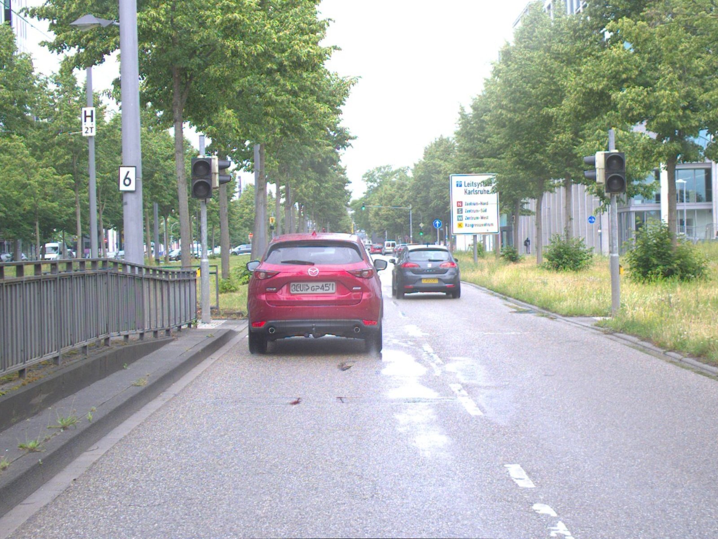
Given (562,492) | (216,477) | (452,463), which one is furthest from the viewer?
(452,463)

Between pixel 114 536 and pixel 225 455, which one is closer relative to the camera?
pixel 114 536

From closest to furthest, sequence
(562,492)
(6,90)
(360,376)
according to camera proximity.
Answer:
(562,492) → (360,376) → (6,90)

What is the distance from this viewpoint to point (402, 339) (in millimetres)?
23914

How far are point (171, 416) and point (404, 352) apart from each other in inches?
312

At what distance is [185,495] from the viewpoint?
9.34 m

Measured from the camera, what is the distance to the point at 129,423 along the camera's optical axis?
1255 centimetres

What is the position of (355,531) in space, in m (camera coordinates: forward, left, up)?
(8.15, 0.02, -1.38)

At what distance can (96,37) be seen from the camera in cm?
2978

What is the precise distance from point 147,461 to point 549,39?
5262 cm

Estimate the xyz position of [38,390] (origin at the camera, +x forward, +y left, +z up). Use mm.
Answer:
(12062, 2514, -941)

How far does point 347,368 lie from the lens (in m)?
18.4

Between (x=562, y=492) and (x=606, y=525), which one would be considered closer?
(x=606, y=525)

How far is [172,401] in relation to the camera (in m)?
14.8

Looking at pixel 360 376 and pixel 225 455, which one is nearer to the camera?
pixel 225 455

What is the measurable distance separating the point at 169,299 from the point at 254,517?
1282 centimetres

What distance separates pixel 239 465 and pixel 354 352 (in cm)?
1011

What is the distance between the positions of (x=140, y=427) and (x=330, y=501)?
13.5ft

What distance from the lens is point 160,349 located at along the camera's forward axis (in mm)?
18766

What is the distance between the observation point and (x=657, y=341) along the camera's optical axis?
873 inches

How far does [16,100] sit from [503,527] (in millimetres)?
53202

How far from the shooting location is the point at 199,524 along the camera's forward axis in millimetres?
8348

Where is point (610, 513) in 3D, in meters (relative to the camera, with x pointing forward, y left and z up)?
(8.82, -1.44, -1.39)
